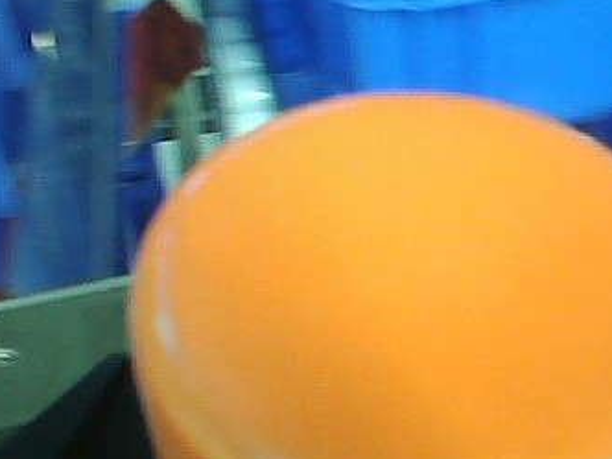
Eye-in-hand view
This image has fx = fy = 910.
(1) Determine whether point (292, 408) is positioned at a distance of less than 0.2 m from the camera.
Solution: Yes.
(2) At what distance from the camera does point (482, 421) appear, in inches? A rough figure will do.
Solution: 3 in or so.
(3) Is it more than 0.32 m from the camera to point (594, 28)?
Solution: Yes.
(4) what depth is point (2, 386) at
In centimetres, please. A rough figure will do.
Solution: Somewhere near 40 cm.
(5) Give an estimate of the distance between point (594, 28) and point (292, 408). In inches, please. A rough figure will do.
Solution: Somewhere around 15 in.
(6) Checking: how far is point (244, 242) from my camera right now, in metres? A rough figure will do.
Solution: It's about 0.08 m away.
